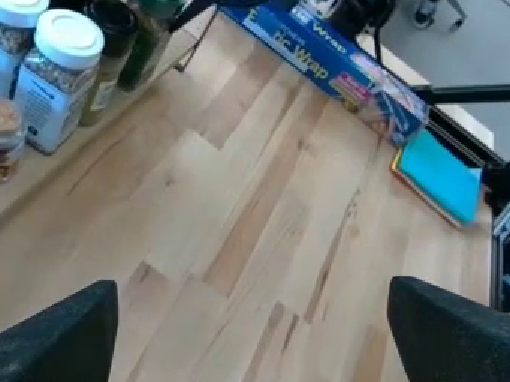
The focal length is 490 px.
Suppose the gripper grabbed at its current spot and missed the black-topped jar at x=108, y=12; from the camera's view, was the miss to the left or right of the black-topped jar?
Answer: Right.
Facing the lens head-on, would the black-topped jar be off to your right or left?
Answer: Right.
